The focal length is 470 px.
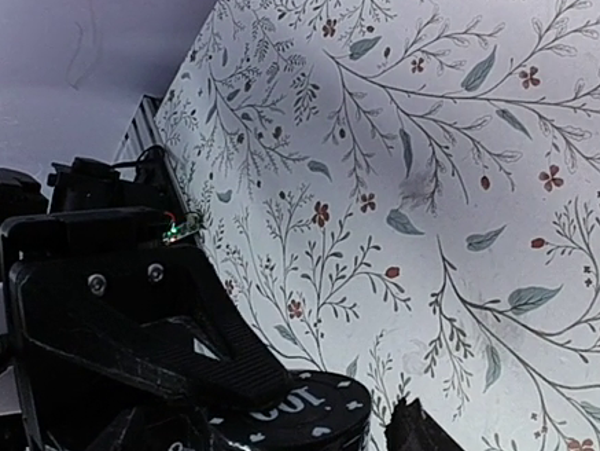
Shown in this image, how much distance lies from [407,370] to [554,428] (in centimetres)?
10.2

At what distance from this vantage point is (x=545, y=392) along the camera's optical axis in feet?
0.71

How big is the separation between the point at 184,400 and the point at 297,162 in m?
0.30

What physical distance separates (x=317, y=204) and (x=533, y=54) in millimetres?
194

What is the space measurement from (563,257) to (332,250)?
6.67 inches

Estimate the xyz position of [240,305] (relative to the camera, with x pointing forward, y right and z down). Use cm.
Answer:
(41.8, -5.3, 7.3)

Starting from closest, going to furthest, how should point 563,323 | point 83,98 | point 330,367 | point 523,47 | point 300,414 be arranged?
point 300,414 → point 563,323 → point 523,47 → point 330,367 → point 83,98

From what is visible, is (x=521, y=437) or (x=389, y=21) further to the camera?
(x=389, y=21)

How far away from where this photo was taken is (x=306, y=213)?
0.37 m

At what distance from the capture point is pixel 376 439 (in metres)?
0.29

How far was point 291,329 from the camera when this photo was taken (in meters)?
0.37

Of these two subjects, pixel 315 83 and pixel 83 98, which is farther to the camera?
pixel 83 98

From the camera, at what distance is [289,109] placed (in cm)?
40.7

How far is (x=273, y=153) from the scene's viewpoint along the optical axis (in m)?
0.41

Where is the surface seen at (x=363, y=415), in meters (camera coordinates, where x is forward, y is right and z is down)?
(0.092, 0.013, 0.039)

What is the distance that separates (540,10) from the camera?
0.793ft

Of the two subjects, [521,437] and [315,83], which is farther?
[315,83]

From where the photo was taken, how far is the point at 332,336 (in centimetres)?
33.4

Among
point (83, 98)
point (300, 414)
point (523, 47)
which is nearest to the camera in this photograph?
point (300, 414)

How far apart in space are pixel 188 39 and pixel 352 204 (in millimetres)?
442

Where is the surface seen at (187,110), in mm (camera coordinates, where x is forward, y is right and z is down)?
(553, -138, -141)

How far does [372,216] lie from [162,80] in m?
0.48

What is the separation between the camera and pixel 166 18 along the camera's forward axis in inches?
23.58
